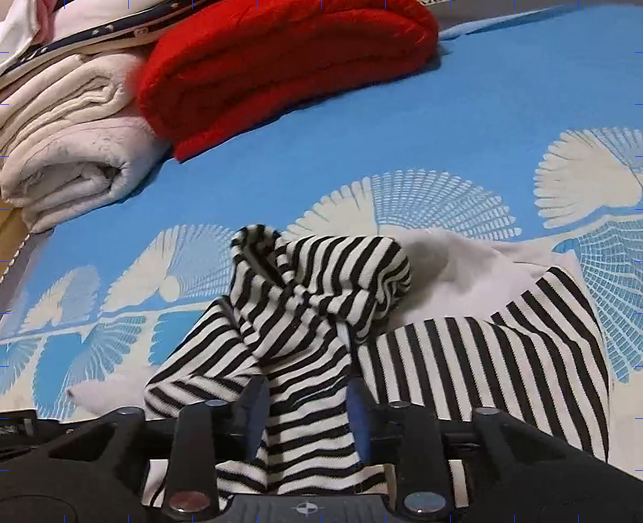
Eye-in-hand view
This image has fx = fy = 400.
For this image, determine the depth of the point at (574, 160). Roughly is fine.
372mm
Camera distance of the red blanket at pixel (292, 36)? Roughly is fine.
590mm
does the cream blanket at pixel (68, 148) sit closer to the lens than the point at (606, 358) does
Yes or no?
no
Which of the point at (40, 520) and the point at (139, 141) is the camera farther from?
the point at (139, 141)
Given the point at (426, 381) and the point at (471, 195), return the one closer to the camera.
the point at (426, 381)
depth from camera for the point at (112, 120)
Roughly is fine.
738mm
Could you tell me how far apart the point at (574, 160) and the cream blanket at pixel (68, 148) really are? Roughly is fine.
910mm
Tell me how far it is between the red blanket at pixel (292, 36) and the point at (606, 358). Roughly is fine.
625mm
